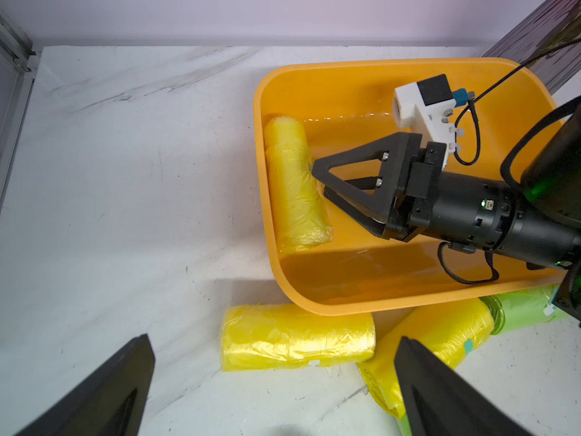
Is the green roll at (520, 309) still farther away than 20 cm along the line the tool tip is pointing? True or false? false
Determine the left-right offset of the green roll at (520, 309) from the fingertips. Measure in centimeters. Number only. Count left as positive. -22.3
How much further along its pointing direction must the tool tip go to reach the level of the yellow roll at (273, 336) in centimeters? Number only. 8.1
